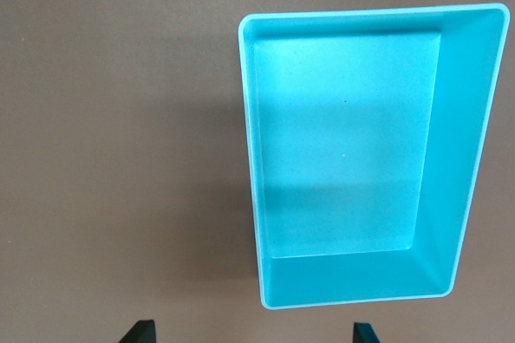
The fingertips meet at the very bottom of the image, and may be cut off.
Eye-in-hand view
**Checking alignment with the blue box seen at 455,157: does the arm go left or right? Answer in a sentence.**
Aligning the TCP with the blue box seen at 455,157 requires a shift to the right.

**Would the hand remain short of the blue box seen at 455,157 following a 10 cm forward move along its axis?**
Yes.

